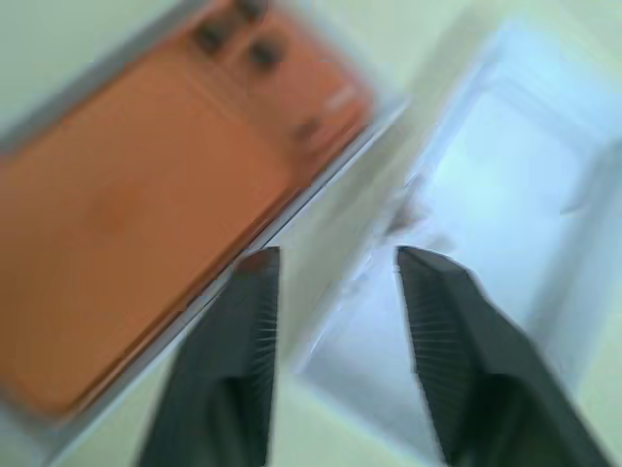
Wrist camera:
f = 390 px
Depth comparison between pixel (x=308, y=235) and pixel (x=272, y=343): which is farther?
A: pixel (x=272, y=343)
B: pixel (x=308, y=235)
Answer: B
Depth comparison between pixel (x=245, y=282) and pixel (x=356, y=229): which is farther?
A: pixel (x=356, y=229)
B: pixel (x=245, y=282)
Answer: A
Depth comparison between pixel (x=274, y=207) and pixel (x=488, y=336): which is farther?
A: pixel (x=488, y=336)
B: pixel (x=274, y=207)
Answer: B
depth from camera for pixel (x=294, y=250)
A: 33.2 centimeters
B: 136.0 centimeters
C: 67.2 centimeters
D: 16.4 centimeters
Answer: D
Pixel (x=274, y=207) is how far from pixel (x=308, y=235)?
A: 2.4 centimeters
B: 1.2 centimeters
C: 0.6 centimeters
Answer: A
